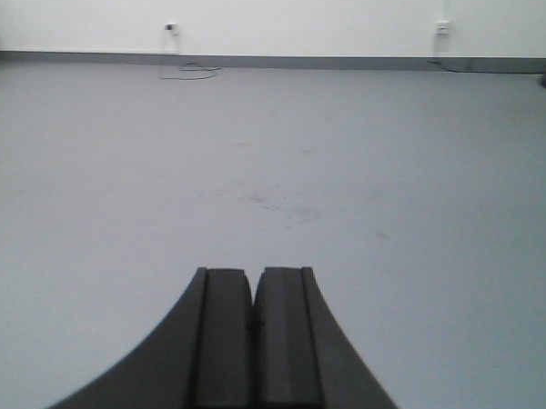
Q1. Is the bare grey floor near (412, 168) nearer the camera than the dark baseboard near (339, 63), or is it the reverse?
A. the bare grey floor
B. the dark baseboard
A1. A. the bare grey floor

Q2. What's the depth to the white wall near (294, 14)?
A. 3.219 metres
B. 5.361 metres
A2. A. 3.219 metres

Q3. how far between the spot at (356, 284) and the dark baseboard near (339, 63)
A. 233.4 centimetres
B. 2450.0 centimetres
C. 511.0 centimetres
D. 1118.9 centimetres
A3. A. 233.4 centimetres

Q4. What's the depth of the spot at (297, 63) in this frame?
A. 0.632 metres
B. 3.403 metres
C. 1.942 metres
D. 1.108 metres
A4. B. 3.403 metres

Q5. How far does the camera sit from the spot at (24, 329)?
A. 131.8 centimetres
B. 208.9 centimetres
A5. A. 131.8 centimetres

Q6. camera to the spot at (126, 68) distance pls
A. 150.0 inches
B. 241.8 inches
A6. A. 150.0 inches

